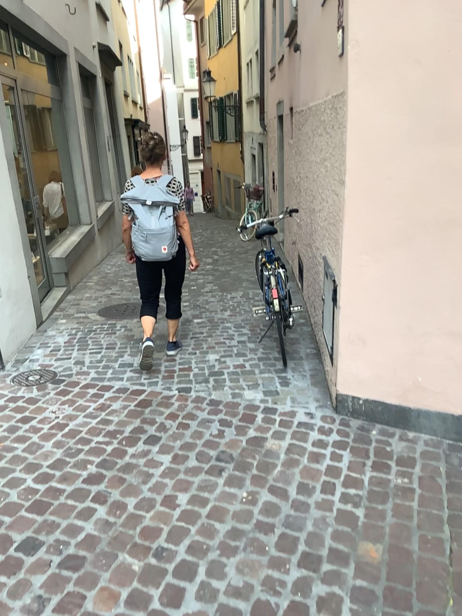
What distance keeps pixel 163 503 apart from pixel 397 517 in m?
0.97

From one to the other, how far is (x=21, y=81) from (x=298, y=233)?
8.94ft

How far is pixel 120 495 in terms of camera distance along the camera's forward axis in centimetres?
223

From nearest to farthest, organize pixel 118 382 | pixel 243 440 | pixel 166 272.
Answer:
pixel 243 440, pixel 118 382, pixel 166 272

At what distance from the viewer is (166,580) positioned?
5.97 ft

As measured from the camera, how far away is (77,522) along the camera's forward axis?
2078mm

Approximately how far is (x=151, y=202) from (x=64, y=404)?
1.34m

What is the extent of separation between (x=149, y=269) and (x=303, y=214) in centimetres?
142

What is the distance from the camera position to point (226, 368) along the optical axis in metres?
3.41

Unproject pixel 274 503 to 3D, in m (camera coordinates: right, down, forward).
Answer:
(0.19, 0.86, 2.18)

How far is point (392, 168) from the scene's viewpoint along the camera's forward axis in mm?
2365

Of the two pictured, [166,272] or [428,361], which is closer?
[428,361]

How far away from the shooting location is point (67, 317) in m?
4.52

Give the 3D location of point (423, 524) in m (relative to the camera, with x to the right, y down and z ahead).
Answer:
(0.78, 0.90, 2.06)

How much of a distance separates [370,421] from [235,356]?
45.7 inches

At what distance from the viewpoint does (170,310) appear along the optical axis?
3754 millimetres

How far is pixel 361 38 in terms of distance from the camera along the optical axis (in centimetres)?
226

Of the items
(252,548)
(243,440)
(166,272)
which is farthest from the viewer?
(166,272)

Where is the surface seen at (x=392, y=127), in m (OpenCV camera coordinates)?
(0.73, -0.79, 2.31)

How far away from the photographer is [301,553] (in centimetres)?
193

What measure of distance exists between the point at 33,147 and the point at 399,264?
372 centimetres

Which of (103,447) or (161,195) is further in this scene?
(161,195)

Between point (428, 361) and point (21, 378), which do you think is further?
point (21, 378)
